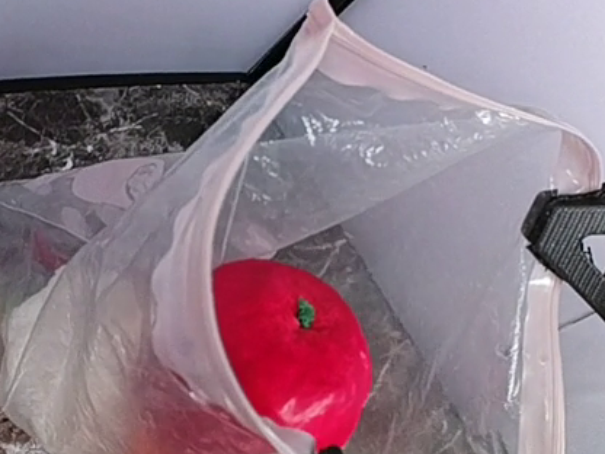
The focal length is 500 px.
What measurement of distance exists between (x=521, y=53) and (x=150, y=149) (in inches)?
19.64

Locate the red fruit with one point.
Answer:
(284, 352)

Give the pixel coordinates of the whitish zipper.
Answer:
(186, 287)

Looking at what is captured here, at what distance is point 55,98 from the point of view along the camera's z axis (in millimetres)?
500

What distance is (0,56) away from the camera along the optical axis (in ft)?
1.451

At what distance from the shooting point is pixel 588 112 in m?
0.571

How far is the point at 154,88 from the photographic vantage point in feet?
2.033

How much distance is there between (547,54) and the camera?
58.3 centimetres

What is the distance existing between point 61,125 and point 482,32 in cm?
55.4

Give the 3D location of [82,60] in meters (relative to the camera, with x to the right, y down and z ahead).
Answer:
(-0.268, -0.199, 0.541)

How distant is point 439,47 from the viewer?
2.191ft

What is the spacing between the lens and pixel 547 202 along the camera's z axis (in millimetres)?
135

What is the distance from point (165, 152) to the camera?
22.77 inches

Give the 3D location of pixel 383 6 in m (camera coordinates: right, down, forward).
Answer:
(0.124, -0.334, 0.703)
